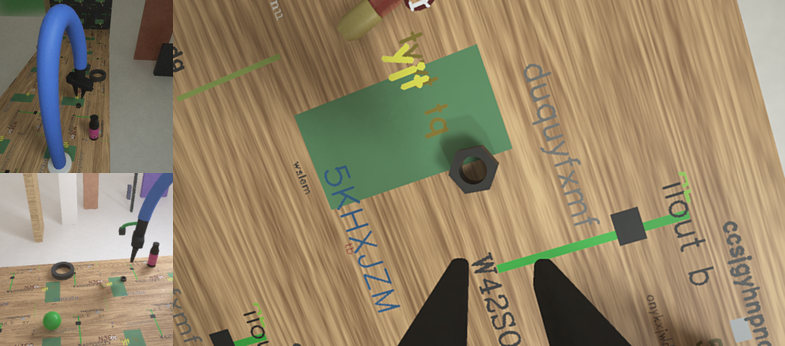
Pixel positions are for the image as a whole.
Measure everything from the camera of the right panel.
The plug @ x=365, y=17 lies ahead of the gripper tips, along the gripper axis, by 0.11 metres.
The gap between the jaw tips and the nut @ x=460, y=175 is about 0.10 metres.
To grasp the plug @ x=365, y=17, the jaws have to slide left.
